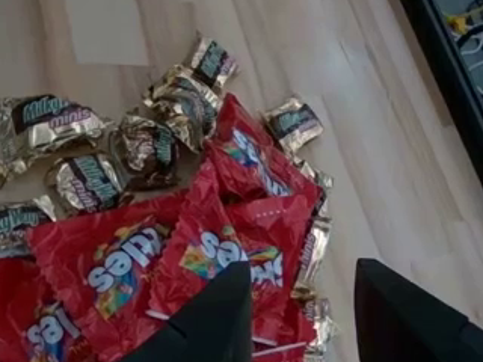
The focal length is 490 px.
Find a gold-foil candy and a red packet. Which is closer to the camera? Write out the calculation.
Gold-foil candy: pixel (82, 178), depth ≈ 22.5 cm
Red packet: pixel (38, 343), depth ≈ 18.7 cm
Compare the depths: 18.7 < 22.5
Closer: red packet
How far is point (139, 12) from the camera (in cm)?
29.4
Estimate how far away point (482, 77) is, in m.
2.004
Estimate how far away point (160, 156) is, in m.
0.246
